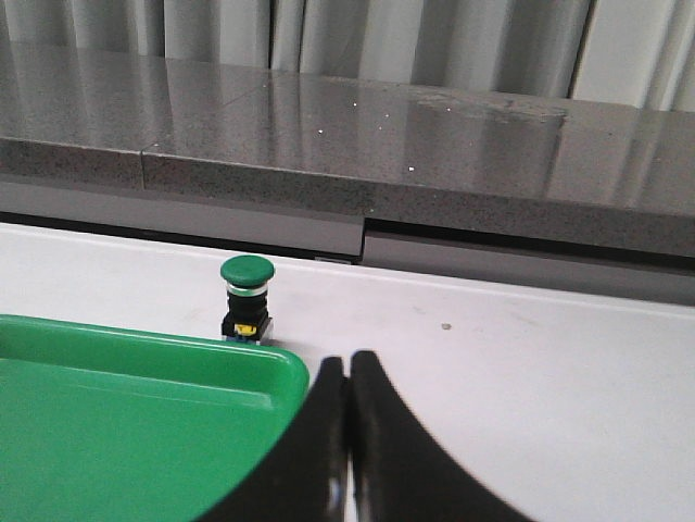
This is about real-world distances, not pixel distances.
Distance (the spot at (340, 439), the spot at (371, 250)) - 47.8 centimeters
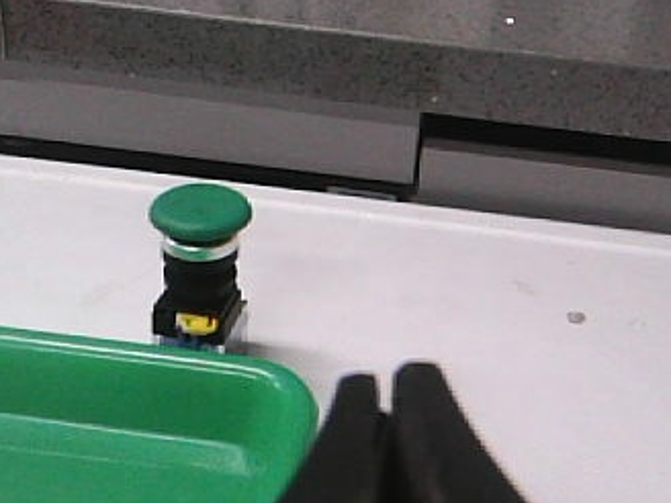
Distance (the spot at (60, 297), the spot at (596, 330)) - 24.3 centimeters
